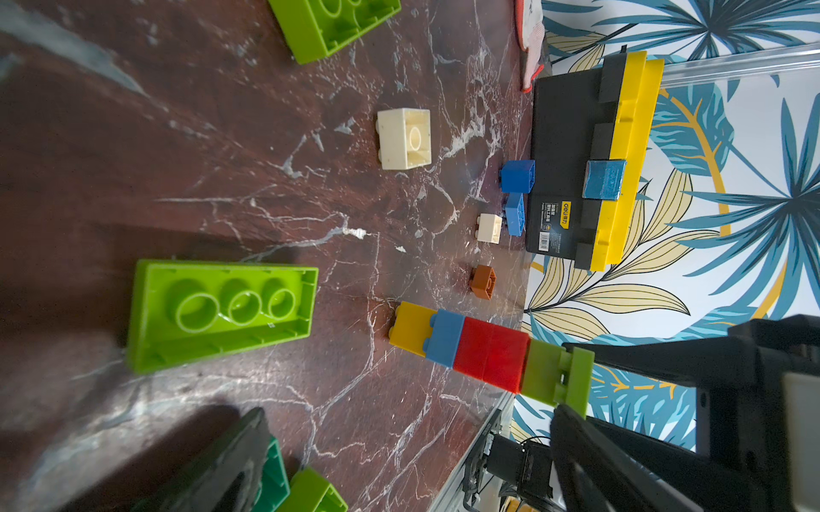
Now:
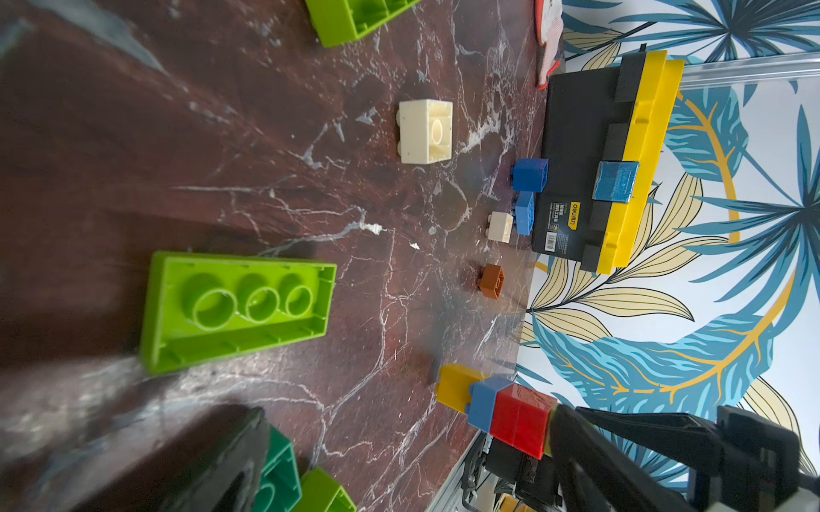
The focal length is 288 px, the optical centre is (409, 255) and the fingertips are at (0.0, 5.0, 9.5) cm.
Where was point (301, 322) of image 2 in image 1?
[285, 324]
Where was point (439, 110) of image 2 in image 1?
[416, 118]
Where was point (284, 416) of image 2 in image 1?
[273, 417]
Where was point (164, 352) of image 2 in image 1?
[149, 353]
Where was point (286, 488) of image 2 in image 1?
[274, 485]
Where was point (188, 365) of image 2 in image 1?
[172, 365]
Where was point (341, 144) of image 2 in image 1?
[320, 153]
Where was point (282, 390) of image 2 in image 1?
[269, 391]
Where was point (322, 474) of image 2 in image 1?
[314, 474]
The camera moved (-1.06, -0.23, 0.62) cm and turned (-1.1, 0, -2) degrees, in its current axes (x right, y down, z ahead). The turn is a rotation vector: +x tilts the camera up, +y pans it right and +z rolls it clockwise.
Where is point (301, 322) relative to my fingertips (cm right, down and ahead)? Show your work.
In image 1: (285, 324)
Lens distortion: small
Corrected for the turn = (285, 324) rotated by (1.1, 0, 2) degrees = (283, 314)
Disparity in x = 283 - 301 = -18 px
Pixels from centre = 283 - 409 = -126 px
Depth = (focal length × move right - pixels from centre × move ahead) / disparity = (288 × (-1.06) - (-126) × 0.62) / (-18) = (-305.28 - (-78.12)) / (-18) = -227.16 / (-18) = 12.6 cm
Right of the camera = (x - centre x) × depth / focal length = (301 - 409) × 12.6 / 288 = -4.7 cm
Down from the camera = (y - centre y) × depth / focal length = (322 - 255) × 12.6 / 288 = 2.9 cm
From the fingertips = (right, down, depth) - fingertips = (-4.7, 2.9, 12.6) - (0.0, 5.0, 9.5) = (-4.7, -2.1, 3.1) cm
Would the fingertips close on that exact spot? no
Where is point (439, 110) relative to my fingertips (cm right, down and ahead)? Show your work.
In image 1: (416, 118)
Lens distortion: small
Corrected for the turn = (416, 118) rotated by (1.1, 0, 2) degrees = (421, 111)
Disparity in x = 421 - 439 = -18 px
Pixels from centre = 421 - 409 = 12 px
Depth = (focal length × move right - pixels from centre × move ahead) / disparity = (288 × (-1.06) - 12 × 0.62) / (-18) = (-305.28 - 7.44) / (-18) = -312.72 / (-18) = 17.4 cm
Right of the camera ≈ 1.8 cm
Down from the camera ≈ -8.2 cm
From the fingertips = (right, down, depth) - fingertips = (1.8, -8.2, 17.4) - (0.0, 5.0, 9.5) = (1.8, -13.2, 7.9) cm
Would the fingertips close on that exact spot? no
